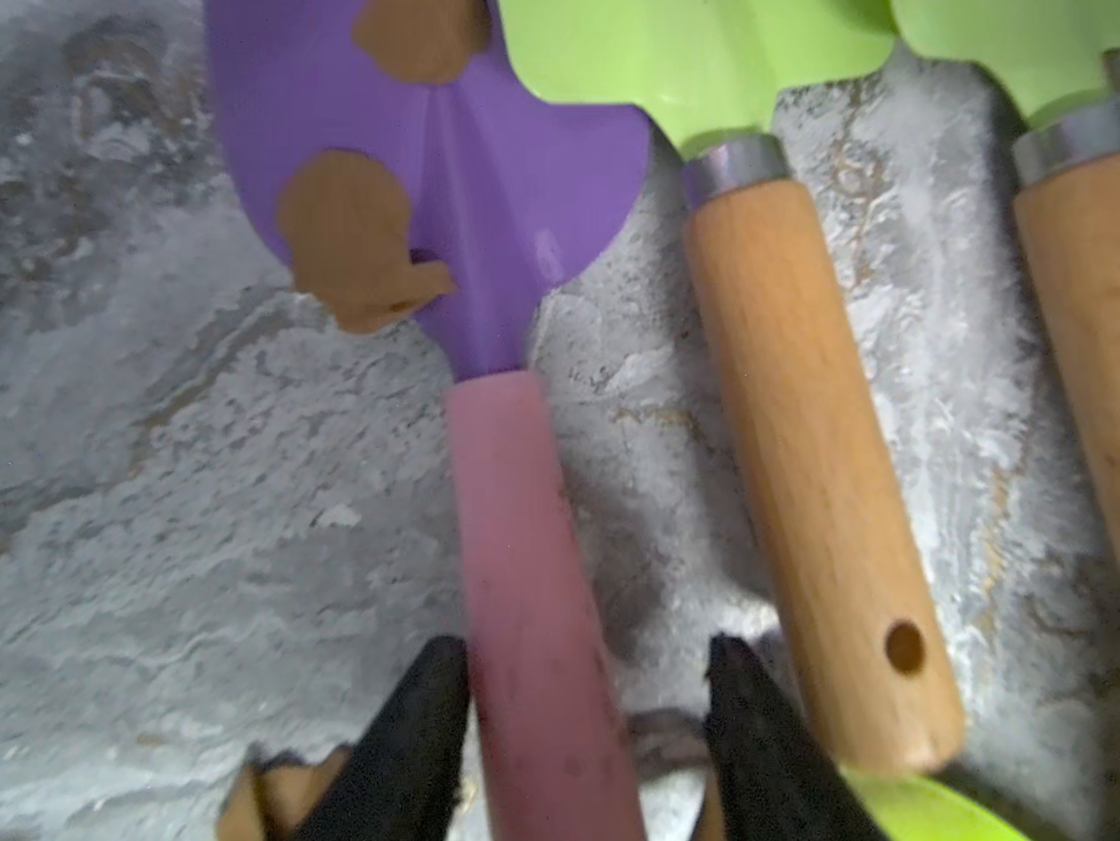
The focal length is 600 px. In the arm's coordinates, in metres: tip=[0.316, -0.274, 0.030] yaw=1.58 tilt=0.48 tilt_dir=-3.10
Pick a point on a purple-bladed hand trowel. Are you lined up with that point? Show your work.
Purple-bladed hand trowel: at (521, 175)
Where the gripper would land: (595, 677)
Error right in the picture: about -0.013 m
Error up in the picture: about 0.077 m
Picture right, in the arm's axes = (cos(yaw), sin(yaw)) = (cos(1.58), sin(1.58)) = (-0.009, 1.000)
Picture up, in the arm's axes = (-sin(yaw), cos(yaw)) = (-1.000, -0.009)
Move = error right * picture right + error up * picture up = -0.013 * (-0.009, 1.000) + 0.077 * (-1.000, -0.009) = (-0.077, -0.014) m
New position = tip + move = (0.316, -0.274) + (-0.077, -0.014) = (0.239, -0.288) m
Length of the move = sqrt((-0.077)^2 + (-0.014)^2) = 0.078 m
Lined up (within 0.02 m)? 0.078 >= 0.02, so no
